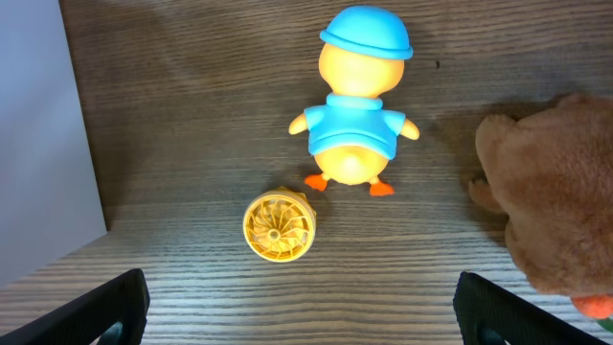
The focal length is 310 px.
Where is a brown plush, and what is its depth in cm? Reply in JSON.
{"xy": [556, 202], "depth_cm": 14.9}
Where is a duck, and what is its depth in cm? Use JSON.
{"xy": [354, 126], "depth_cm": 17.8}
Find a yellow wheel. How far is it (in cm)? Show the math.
Location: (279, 227)
Endpoints: (279, 187), (279, 262)
Span in the image = 262 - 187 = 75 px
True span: about 5.3 cm
Depth = focal length * true span / span in the image = 310 * 5.3 / 75 = 21.9 cm
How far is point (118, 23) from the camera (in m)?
0.227
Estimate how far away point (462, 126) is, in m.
0.211
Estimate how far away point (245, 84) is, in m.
0.224
